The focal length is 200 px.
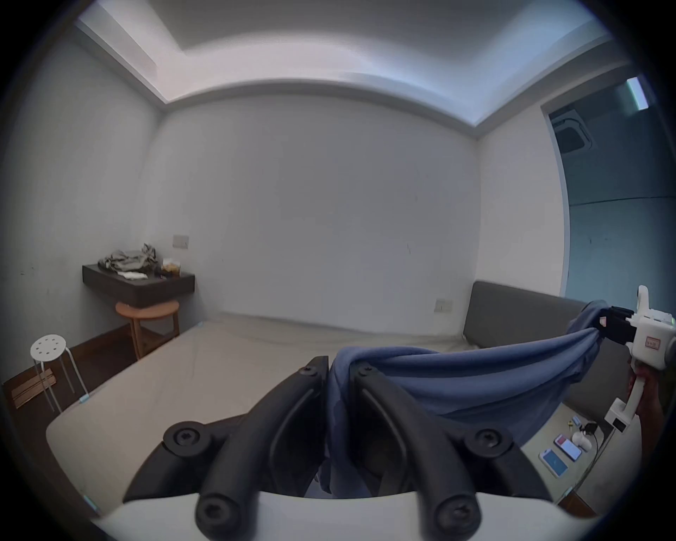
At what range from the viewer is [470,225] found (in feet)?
4.74

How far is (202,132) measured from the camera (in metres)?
1.21

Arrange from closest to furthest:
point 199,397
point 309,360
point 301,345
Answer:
point 199,397, point 309,360, point 301,345

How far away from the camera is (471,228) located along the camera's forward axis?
144.6 centimetres

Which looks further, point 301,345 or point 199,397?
point 301,345

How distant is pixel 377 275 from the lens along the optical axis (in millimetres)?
1425

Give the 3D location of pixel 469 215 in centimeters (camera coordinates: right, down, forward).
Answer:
(112.1, -47.8, 143.6)

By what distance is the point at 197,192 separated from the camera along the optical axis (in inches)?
50.17

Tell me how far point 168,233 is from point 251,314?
3.360ft

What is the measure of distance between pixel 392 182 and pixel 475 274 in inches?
41.47

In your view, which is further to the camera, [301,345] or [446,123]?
[446,123]

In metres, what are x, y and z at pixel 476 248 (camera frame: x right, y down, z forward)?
(1.196, -0.194, 1.464)

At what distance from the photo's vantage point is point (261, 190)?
4.328 feet

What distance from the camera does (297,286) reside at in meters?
1.40

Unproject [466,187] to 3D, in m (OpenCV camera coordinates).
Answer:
(1.111, -0.727, 1.413)

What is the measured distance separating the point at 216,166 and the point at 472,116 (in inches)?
90.46

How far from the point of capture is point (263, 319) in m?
1.35

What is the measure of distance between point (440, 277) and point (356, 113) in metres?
1.49

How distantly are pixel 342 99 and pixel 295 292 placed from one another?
64.13 inches

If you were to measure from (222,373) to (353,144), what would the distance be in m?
1.65

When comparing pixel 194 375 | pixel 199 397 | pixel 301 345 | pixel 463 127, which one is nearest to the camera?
pixel 199 397

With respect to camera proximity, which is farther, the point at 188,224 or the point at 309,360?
the point at 188,224

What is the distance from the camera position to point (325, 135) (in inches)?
51.46
